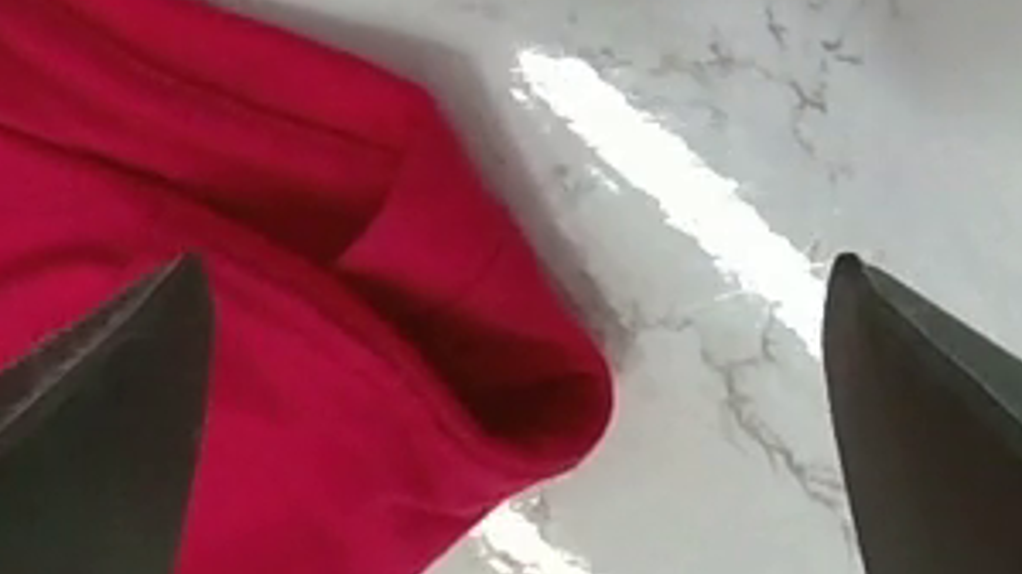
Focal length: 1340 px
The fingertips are 1.8 inches off the work surface.
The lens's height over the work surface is 6.6 inches.
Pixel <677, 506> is 0.0 inches above the work surface.
